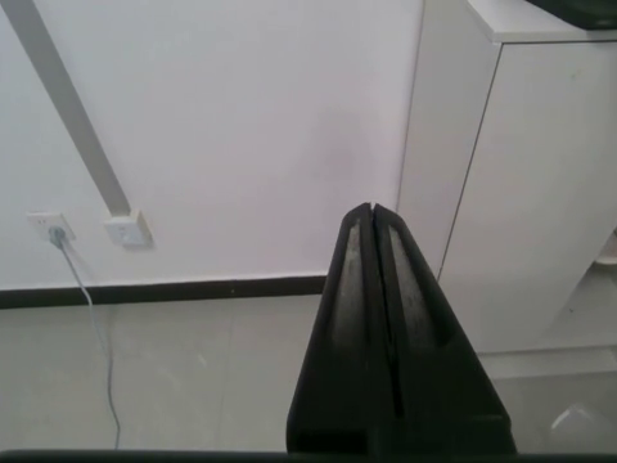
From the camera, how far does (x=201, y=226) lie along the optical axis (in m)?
0.800

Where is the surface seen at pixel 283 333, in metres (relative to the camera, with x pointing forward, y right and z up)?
(0.884, -0.053, -0.215)

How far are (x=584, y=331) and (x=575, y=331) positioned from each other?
1.7cm

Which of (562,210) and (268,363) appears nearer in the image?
(562,210)

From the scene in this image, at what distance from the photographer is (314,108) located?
0.642m

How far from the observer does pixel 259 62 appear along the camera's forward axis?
59.4 centimetres

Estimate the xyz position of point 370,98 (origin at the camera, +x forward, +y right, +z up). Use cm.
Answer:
(63.1, 9.4, 20.1)

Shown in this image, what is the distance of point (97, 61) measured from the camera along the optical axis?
588 millimetres

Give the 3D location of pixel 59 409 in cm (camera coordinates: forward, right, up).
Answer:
(80.2, -46.2, -33.2)

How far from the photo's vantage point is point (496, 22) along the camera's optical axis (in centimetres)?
34.0

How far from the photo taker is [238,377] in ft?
2.720

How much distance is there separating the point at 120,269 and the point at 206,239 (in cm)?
19.9

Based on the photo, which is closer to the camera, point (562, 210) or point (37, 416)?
point (562, 210)

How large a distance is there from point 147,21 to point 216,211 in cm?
32.3

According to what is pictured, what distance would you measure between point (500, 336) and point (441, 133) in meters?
0.391

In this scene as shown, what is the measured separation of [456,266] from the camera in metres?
0.535

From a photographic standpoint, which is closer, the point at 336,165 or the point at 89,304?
the point at 336,165

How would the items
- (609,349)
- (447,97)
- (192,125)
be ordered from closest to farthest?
(447,97), (192,125), (609,349)

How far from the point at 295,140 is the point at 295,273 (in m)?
0.323

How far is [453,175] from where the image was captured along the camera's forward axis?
463 millimetres

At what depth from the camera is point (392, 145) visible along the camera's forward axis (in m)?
0.687

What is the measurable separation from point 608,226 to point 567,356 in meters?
0.451

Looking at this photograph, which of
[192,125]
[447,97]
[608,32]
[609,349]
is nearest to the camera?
[608,32]
